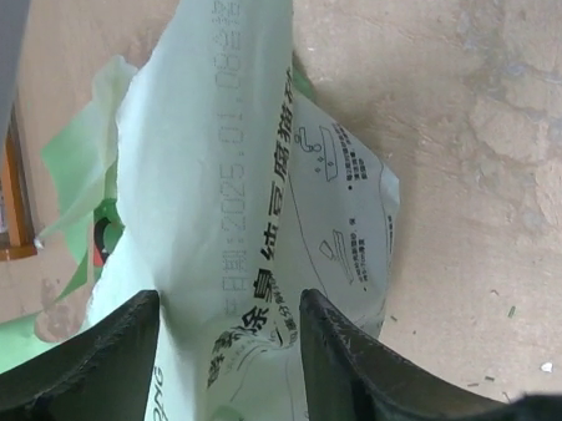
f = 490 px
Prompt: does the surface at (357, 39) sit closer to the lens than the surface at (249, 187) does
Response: No

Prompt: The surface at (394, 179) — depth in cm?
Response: 23.9 cm

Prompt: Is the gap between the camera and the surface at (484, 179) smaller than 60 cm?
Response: Yes

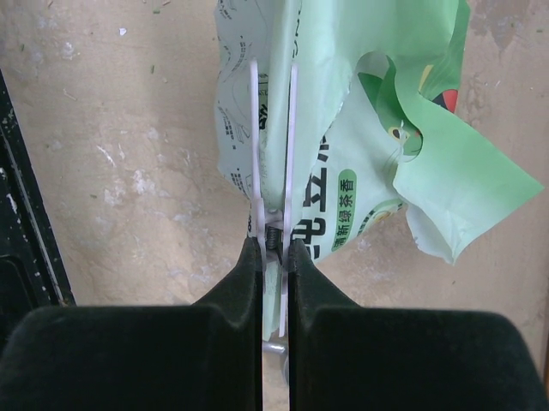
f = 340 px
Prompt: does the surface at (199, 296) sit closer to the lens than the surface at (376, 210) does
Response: No

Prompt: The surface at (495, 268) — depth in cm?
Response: 38.0 cm

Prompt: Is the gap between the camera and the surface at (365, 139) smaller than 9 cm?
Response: No

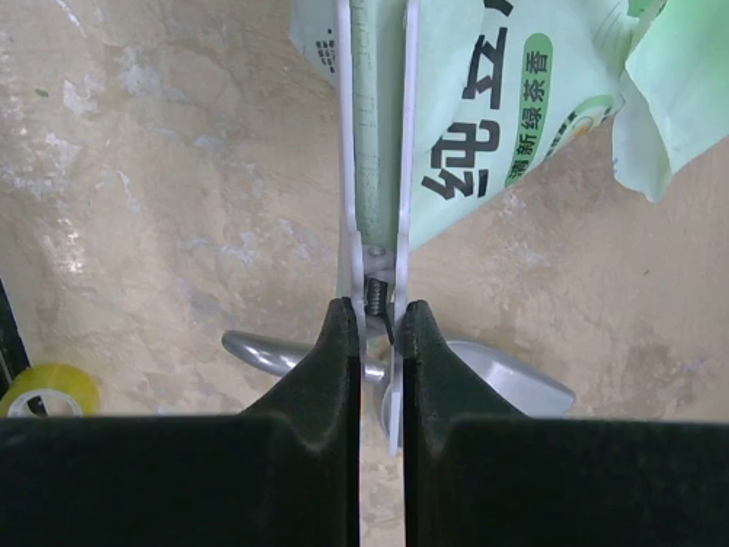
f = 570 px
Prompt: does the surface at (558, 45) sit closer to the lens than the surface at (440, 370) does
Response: No

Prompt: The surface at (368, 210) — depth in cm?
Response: 14.6 cm

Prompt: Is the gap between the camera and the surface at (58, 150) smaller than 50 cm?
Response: Yes

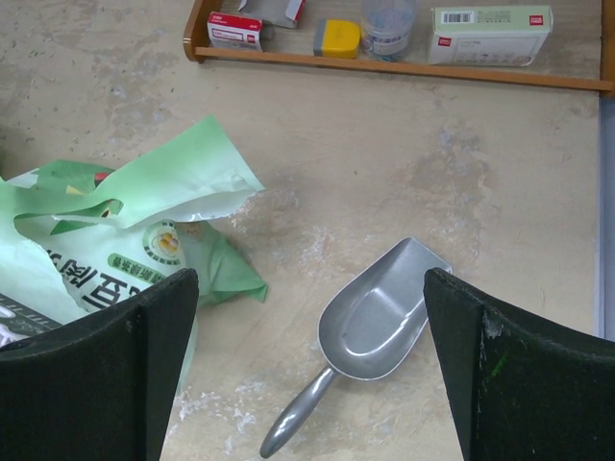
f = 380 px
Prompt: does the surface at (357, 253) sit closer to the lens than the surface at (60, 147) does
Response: Yes

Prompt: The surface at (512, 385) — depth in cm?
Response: 8.4 cm

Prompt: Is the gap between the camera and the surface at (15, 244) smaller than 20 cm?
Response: No

